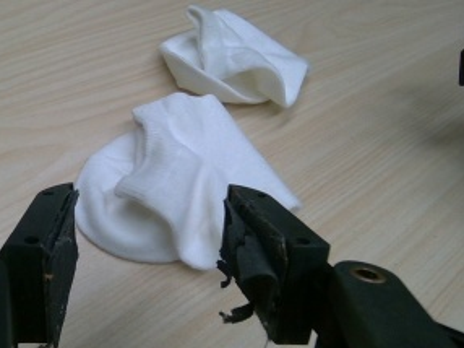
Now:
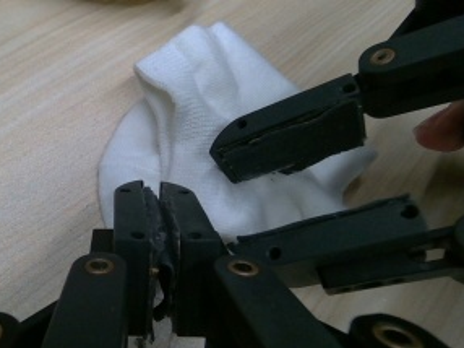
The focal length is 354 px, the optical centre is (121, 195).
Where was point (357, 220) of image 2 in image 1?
moved
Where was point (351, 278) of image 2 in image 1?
moved
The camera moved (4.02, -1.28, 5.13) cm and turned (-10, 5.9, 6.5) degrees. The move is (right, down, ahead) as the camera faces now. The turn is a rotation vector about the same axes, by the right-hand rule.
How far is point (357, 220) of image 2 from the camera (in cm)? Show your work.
Same point in image 1: it moved, so can't triangulate
Depth: about 7.5 cm
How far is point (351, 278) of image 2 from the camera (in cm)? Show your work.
Same point in image 1: it moved, so can't triangulate
Depth: about 7.4 cm
